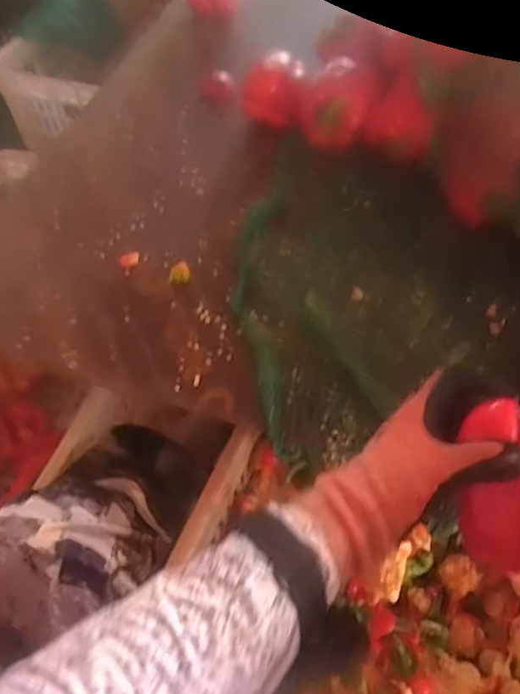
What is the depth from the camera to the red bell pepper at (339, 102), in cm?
69.3
